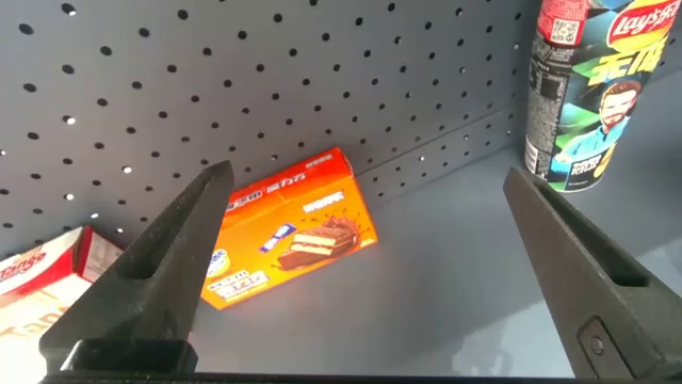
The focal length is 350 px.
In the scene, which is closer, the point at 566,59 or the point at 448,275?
the point at 566,59

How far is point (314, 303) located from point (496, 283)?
164 mm

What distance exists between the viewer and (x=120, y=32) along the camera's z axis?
0.206 meters

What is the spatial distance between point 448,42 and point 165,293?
0.272 m

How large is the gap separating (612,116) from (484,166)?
12.8cm

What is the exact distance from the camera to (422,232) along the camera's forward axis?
0.348m

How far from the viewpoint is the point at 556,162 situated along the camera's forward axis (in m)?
0.302

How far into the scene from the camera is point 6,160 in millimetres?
233

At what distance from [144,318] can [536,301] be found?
0.296 meters

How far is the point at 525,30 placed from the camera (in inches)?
11.24

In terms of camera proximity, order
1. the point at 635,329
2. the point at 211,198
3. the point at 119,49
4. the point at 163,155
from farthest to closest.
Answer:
the point at 163,155
the point at 119,49
the point at 211,198
the point at 635,329

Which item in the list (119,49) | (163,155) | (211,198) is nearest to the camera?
(211,198)

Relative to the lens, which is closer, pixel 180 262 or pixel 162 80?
pixel 180 262

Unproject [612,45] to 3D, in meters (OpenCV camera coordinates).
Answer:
(0.172, -0.095, 0.221)

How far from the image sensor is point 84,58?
209mm

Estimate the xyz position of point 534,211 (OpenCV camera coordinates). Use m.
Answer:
(0.058, 0.005, 0.105)

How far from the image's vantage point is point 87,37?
0.203 meters

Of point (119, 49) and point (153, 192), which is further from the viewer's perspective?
point (153, 192)

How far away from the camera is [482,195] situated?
0.355 metres

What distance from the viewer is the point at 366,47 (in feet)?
0.846

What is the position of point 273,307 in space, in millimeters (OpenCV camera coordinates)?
(-68, 111, 341)

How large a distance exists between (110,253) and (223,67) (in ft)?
0.611

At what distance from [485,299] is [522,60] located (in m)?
0.210
